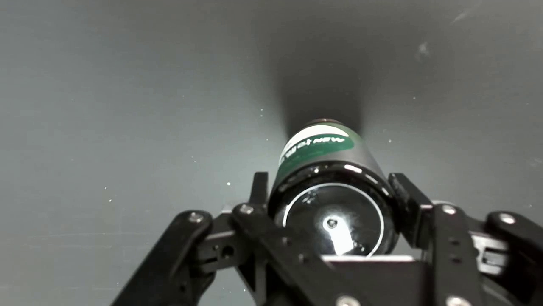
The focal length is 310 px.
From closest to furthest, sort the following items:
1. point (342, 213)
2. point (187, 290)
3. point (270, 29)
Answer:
point (187, 290) < point (342, 213) < point (270, 29)

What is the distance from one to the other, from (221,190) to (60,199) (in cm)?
16.6

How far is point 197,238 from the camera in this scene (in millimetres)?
103

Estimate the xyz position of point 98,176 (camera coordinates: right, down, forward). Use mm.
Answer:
(-168, 21, 299)

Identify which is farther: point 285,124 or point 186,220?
point 285,124

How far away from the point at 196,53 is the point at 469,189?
0.843 feet

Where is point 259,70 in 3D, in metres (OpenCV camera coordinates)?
(-0.011, -0.069, 0.255)

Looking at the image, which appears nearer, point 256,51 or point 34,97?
point 256,51

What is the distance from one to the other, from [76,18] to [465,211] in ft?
1.213

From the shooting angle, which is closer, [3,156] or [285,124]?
[285,124]

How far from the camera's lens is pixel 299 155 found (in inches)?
6.74

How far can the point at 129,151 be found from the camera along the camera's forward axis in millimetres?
288

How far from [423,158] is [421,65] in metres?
0.076

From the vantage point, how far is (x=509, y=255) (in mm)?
112

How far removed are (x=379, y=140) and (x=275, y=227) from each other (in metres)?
0.185

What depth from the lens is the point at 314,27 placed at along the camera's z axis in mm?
241

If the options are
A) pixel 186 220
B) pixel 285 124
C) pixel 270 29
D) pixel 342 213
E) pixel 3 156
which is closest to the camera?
pixel 186 220

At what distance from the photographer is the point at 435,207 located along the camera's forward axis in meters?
0.125

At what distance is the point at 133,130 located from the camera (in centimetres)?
28.2

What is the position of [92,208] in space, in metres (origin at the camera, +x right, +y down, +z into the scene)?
(-0.180, 0.053, 0.310)

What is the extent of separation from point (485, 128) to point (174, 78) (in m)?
0.259

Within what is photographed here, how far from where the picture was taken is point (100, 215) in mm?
312

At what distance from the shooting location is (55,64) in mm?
272
